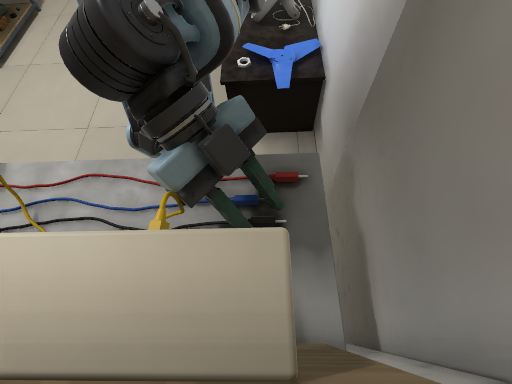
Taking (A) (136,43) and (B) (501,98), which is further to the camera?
(A) (136,43)

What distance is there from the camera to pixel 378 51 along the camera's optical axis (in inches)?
23.14

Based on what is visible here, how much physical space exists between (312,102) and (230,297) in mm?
1247

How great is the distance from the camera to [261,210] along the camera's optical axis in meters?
0.33

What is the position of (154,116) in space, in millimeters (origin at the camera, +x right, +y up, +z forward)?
(-85, 63, 216)

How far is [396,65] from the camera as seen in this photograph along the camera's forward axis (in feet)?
0.87

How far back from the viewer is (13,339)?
91 mm

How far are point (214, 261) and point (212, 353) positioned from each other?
0.03 metres

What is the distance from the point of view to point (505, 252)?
14.8 centimetres

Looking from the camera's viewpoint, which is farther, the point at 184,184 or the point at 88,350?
the point at 184,184

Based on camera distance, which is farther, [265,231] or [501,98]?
[501,98]

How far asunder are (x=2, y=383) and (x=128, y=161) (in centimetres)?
33.4

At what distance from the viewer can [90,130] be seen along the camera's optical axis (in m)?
1.49

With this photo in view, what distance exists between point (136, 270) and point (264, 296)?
0.05m

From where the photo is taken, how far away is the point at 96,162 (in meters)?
0.38

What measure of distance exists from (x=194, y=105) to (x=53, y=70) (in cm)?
218.0

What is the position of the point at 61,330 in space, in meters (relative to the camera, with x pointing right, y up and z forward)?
(-0.069, -0.049, 0.092)

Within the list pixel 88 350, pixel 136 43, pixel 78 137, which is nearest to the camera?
pixel 88 350

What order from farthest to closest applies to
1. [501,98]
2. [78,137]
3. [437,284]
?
[78,137]
[437,284]
[501,98]

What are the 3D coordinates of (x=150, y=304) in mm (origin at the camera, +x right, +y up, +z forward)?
(-39, -41, 94)

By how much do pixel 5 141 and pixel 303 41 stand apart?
68.23 inches

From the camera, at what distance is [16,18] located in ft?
6.42

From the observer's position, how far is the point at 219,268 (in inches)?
3.89
